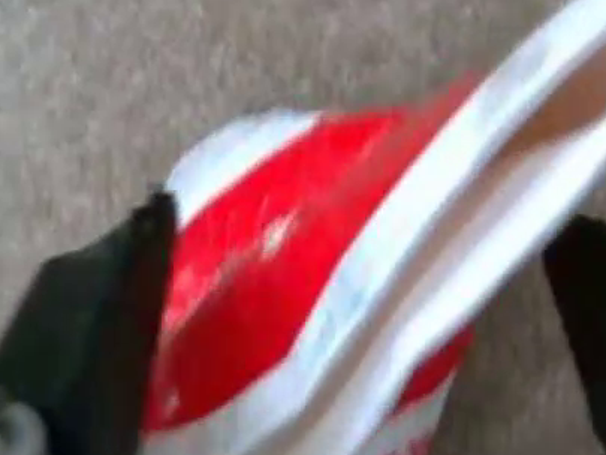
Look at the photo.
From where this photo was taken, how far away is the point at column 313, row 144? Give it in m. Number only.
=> 0.149
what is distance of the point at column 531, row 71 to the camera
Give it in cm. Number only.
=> 10.4
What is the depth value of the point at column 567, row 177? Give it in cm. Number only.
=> 10.7
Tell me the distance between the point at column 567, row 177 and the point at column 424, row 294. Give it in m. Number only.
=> 0.025
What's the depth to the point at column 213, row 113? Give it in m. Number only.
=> 0.192
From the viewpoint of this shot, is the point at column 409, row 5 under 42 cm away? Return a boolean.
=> True
